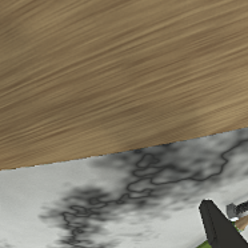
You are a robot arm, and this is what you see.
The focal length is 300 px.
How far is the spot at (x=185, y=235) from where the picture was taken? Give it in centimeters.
20 cm
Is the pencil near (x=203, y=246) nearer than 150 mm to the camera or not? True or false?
false
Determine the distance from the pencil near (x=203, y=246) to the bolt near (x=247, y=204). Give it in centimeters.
7 cm
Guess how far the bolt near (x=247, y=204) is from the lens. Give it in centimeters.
16 cm
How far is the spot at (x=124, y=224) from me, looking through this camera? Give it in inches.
7 in
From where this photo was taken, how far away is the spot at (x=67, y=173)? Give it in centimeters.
13 cm
